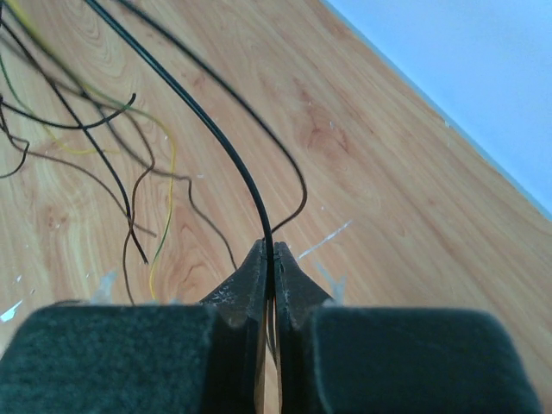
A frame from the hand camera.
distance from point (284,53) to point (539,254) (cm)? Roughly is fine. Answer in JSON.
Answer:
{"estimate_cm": 37}
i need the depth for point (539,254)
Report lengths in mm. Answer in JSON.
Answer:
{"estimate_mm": 318}
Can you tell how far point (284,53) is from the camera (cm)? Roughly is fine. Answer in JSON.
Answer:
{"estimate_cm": 45}
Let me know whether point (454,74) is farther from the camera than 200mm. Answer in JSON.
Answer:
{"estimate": true}
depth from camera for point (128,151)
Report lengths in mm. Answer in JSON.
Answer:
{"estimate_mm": 348}
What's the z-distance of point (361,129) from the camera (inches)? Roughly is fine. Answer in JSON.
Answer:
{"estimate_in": 15}
